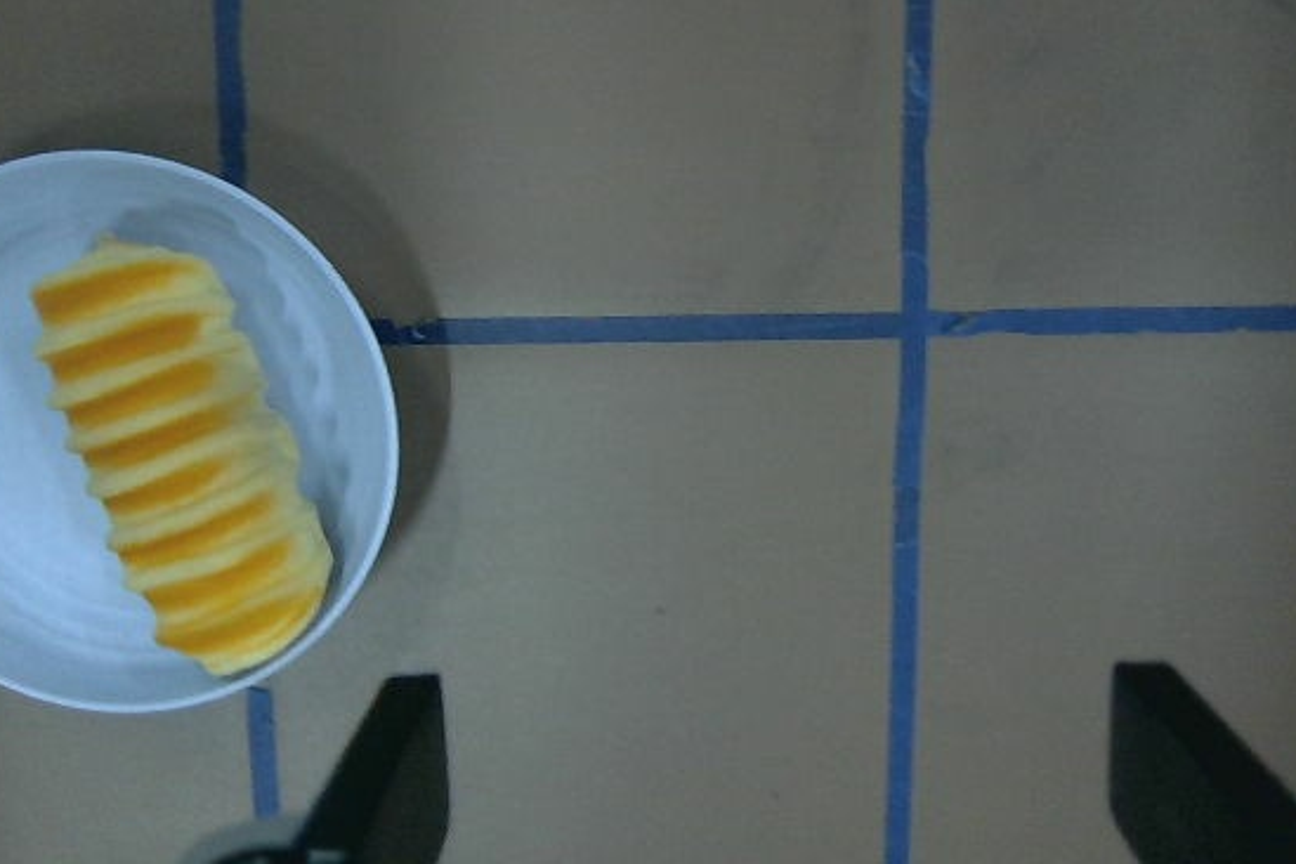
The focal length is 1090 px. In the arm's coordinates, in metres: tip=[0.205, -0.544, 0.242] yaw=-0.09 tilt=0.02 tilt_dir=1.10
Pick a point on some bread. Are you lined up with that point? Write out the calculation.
Bread: pixel (178, 437)
Going straight down, the gripper lands at: (718, 407)
Error right in the image ≈ -0.181 m
Error up in the image ≈ 0.001 m
Image right, in the arm's axes = (cos(yaw), sin(yaw)) = (cos(-0.09), sin(-0.09)) = (0.996, -0.090)
Image up, in the arm's axes = (-sin(yaw), cos(yaw)) = (0.090, 0.996)
Move = error right × image right + error up × image up = -0.181 × (0.996, -0.090) + 0.001 × (0.090, 0.996) = (-0.180, 0.017) m
Goal = tip + move = (0.205, -0.544) + (-0.180, 0.017) = (0.025, -0.527) m
Distance to move = √((-0.180)² + 0.017²) = 0.181 m
Lined up (within 0.02 m)? 0.181 ≥ 0.02, so no
